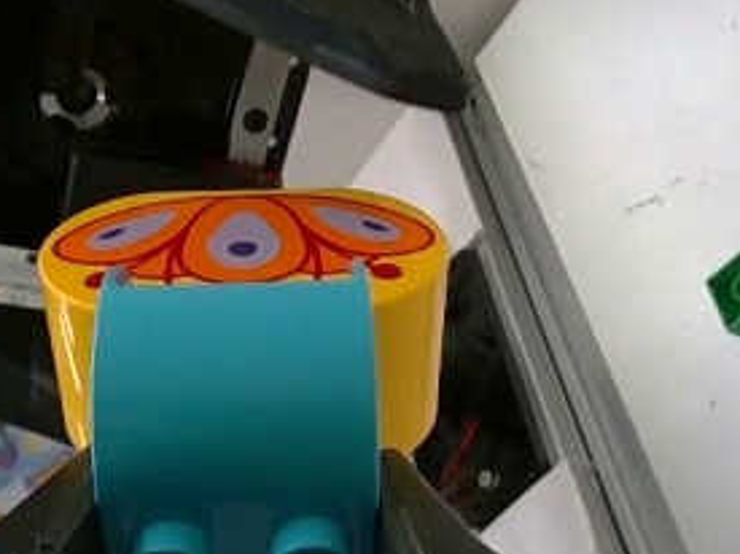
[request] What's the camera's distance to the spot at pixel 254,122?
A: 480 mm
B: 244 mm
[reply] B
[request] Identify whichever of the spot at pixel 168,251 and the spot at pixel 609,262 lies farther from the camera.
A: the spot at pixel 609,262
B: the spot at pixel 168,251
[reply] A
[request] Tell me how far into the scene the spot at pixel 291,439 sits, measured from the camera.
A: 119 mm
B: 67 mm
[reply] A
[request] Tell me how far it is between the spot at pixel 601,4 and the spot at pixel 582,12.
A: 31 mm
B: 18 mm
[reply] B
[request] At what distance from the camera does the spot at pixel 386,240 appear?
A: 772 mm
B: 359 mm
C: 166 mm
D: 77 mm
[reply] C
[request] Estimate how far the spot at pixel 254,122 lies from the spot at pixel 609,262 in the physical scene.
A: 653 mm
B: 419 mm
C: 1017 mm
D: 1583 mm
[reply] B
